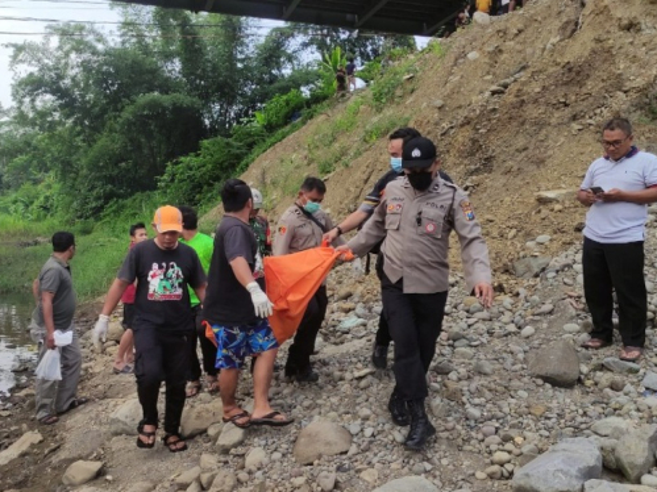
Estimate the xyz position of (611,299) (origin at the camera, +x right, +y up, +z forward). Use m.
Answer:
(2.09, -0.40, 4.89)

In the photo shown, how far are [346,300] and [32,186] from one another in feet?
134

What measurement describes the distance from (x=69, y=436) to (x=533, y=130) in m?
6.63

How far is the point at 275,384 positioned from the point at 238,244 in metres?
1.47

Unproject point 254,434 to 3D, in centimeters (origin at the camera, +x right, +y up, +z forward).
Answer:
(-50, -129, 439)

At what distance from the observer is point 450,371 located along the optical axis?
477 centimetres

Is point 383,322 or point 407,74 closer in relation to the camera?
point 383,322

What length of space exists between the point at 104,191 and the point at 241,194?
78.1ft

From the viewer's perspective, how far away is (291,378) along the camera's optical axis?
5035 millimetres

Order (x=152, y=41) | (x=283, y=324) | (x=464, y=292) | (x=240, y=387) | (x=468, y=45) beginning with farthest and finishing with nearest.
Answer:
(x=152, y=41)
(x=468, y=45)
(x=464, y=292)
(x=240, y=387)
(x=283, y=324)

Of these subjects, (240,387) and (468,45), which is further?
(468,45)

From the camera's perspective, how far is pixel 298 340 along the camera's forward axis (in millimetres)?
4905

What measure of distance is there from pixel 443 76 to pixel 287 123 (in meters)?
9.79

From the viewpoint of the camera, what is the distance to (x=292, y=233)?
496 centimetres

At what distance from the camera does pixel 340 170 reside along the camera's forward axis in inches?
454

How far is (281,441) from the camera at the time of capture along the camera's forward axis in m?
4.28

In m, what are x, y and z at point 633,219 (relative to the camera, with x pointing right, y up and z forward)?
(2.14, 0.19, 4.62)

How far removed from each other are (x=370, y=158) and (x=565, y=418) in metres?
7.14

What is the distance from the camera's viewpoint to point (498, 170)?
854 centimetres

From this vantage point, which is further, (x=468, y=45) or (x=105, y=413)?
(x=468, y=45)

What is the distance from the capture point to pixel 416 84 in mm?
12105

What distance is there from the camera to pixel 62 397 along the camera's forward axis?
6180 millimetres

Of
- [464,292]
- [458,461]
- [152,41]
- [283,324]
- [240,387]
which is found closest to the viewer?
[458,461]
